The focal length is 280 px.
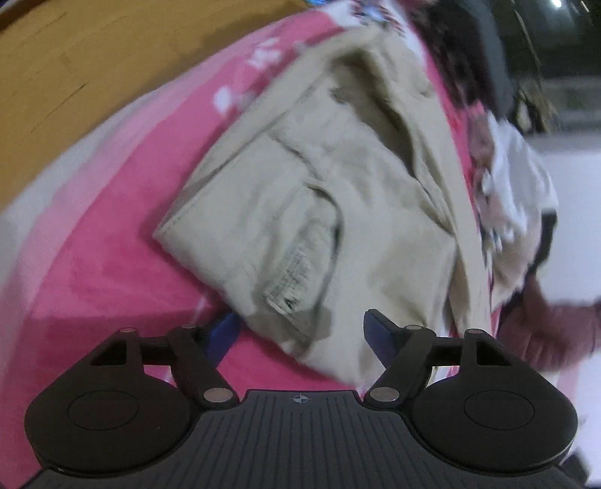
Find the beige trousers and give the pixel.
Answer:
[338, 196]

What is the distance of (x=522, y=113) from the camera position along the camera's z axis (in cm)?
148.7

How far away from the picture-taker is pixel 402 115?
8.59 inches

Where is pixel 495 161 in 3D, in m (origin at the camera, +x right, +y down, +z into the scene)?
(0.427, -0.190, 0.490)

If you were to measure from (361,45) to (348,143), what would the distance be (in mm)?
124

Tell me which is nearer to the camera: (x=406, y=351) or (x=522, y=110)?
(x=406, y=351)

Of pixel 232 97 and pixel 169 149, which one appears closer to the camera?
pixel 169 149

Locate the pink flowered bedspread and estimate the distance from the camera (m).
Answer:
(113, 233), 0.118 m

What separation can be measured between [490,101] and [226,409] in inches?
24.13

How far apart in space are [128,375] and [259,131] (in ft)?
0.486

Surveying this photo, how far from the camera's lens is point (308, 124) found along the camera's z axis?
17.3 centimetres

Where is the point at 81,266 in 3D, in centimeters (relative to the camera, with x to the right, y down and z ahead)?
(-10.9, 0.9, 10.6)

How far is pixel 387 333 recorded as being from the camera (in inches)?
4.08

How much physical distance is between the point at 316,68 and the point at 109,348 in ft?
0.737

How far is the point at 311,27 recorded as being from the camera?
21.5 cm

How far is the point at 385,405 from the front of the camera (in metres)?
0.059

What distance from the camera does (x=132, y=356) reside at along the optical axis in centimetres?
7.1

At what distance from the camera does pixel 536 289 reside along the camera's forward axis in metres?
0.887

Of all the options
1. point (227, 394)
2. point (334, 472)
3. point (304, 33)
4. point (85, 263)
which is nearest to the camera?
point (334, 472)
